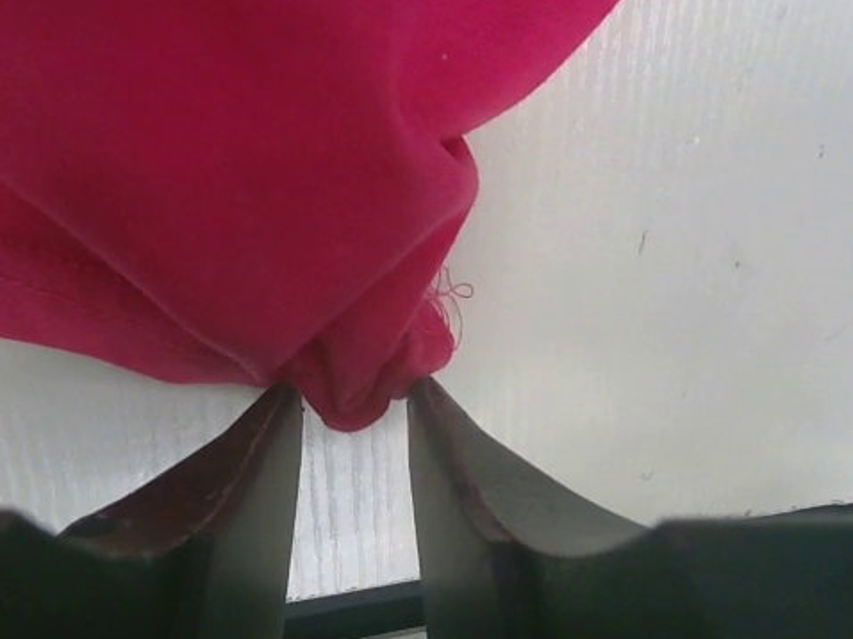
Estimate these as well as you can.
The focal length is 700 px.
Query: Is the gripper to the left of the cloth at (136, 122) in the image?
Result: No
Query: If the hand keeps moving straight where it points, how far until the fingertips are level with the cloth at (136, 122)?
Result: Roughly 14 millimetres
